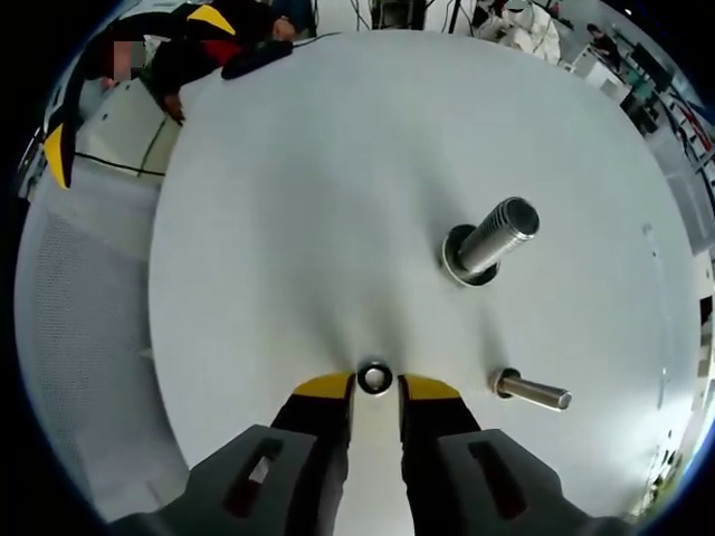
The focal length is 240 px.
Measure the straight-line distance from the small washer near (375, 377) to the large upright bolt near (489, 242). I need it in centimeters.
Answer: approx. 8.9 centimeters
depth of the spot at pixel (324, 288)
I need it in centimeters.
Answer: approx. 13.4 centimeters
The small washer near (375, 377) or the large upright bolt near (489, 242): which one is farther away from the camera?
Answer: the small washer
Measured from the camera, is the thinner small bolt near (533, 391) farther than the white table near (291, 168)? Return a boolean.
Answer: false
